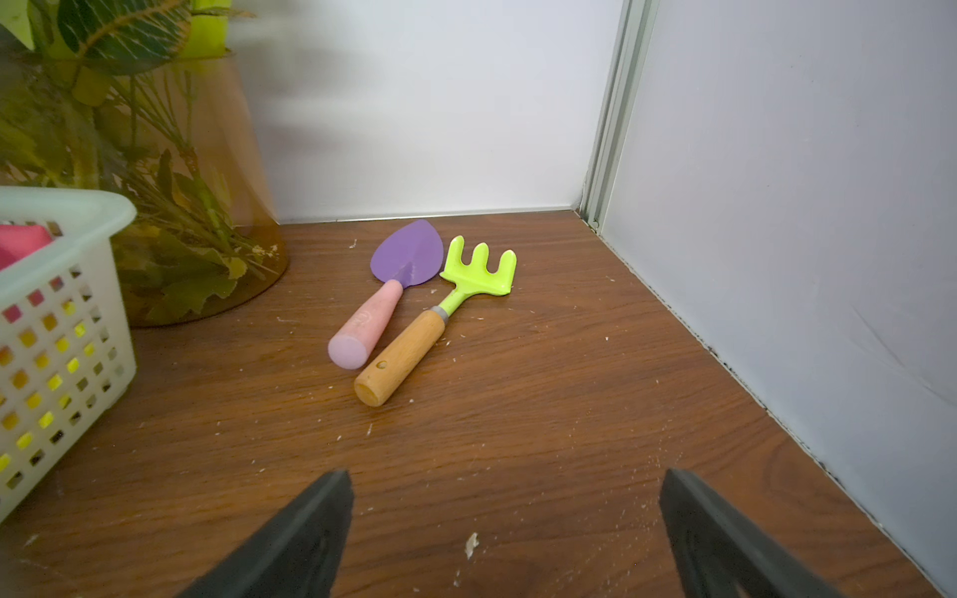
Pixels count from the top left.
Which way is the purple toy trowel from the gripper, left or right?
Left.
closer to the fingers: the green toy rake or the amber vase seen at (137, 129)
The green toy rake.
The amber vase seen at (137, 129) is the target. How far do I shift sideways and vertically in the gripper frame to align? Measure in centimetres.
24.7 cm left, 8.3 cm up.
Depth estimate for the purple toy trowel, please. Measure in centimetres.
About 36.8 cm.
